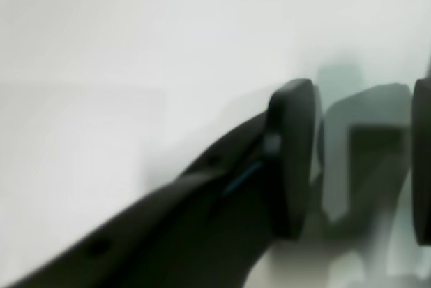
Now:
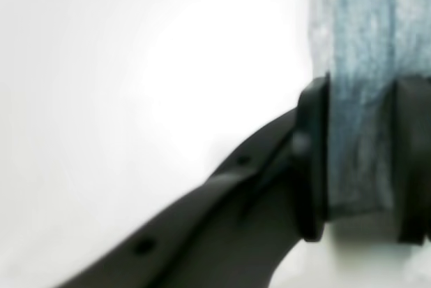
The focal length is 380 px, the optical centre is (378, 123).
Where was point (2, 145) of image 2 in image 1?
out of view
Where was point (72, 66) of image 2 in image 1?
out of view
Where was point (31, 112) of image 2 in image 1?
out of view
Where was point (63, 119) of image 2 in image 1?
out of view
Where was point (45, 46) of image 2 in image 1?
out of view
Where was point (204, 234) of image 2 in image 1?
on the gripper
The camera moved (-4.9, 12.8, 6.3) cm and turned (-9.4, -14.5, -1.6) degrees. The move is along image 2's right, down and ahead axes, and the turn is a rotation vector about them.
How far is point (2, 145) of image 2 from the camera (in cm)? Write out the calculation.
In image 1: out of view, so can't triangulate
Depth ≈ 12.3 cm
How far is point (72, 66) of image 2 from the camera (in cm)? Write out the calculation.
In image 1: out of view, so can't triangulate
Depth ≈ 11.5 cm
